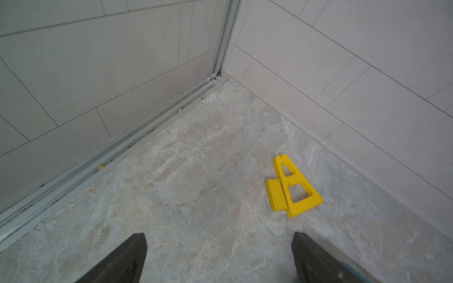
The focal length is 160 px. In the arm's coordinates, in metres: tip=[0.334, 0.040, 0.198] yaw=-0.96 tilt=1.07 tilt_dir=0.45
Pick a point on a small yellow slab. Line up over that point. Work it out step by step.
Small yellow slab: pixel (280, 201)
Where the gripper would land: (185, 251)
Offset right in the picture ≈ 0.178 m
Offset up in the picture ≈ 0.079 m
Picture right, in the arm's axes = (cos(yaw), sin(yaw)) = (cos(-0.96), sin(-0.96)) = (0.574, -0.819)
Picture up, in the arm's axes = (-sin(yaw), cos(yaw)) = (0.819, 0.574)
Move = offset right * picture right + offset up * picture up = 0.178 * (0.574, -0.819) + 0.079 * (0.819, 0.574) = (0.167, -0.100) m
Target = tip + move = (0.334, 0.040) + (0.167, -0.100) = (0.501, -0.060) m
Length of the move = sqrt(0.167^2 + (-0.100)^2) = 0.195 m
Lined up to begin with (within 0.02 m)? 0.195 >= 0.02, so no
